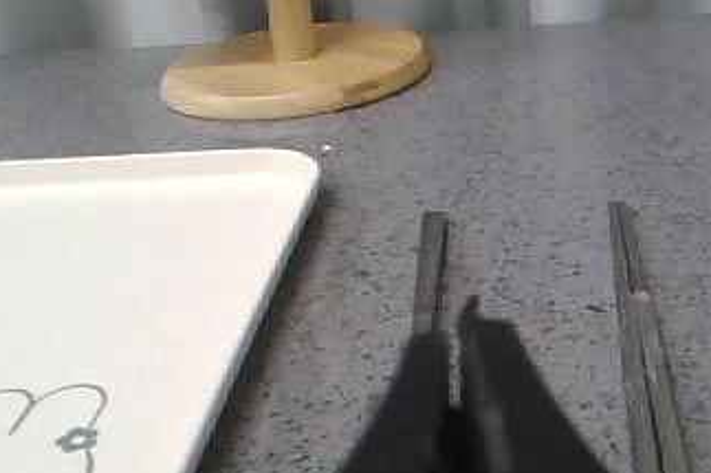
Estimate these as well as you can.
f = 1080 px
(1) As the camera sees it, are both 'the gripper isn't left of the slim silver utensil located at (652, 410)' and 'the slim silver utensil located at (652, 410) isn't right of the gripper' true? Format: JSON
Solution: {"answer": "no"}
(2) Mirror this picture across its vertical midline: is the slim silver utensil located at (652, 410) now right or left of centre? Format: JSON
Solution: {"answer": "left"}
